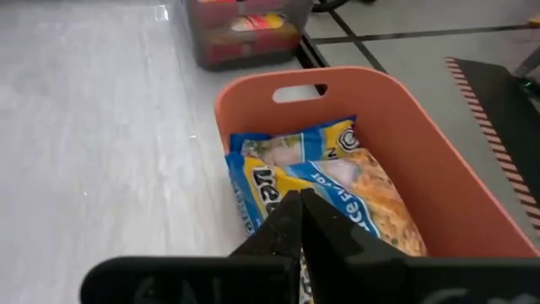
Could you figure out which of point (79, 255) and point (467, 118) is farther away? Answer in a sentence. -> Of point (79, 255) and point (467, 118), the more remote from the camera is point (467, 118).
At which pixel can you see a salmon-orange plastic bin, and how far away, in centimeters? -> (396, 144), 20.8 centimeters
